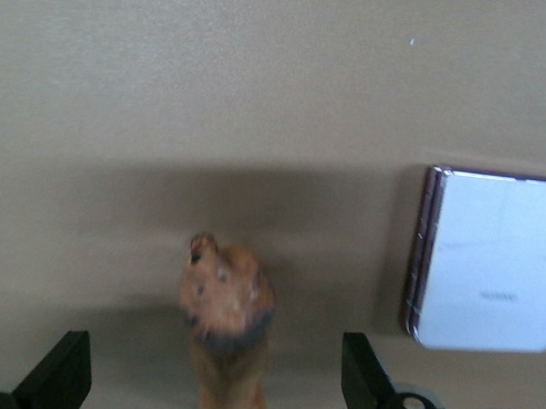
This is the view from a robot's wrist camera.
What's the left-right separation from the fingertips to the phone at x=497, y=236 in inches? Roughly 5.0 inches to the right for the phone at x=497, y=236.
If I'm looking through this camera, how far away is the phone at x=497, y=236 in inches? Around 7.7 inches.
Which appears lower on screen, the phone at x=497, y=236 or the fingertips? In the image, the fingertips appear lower than the phone at x=497, y=236.
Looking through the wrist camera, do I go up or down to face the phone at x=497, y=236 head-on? Go up to aim at the phone at x=497, y=236.
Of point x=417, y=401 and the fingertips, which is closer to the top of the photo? The fingertips are closer to the top edge than point x=417, y=401.
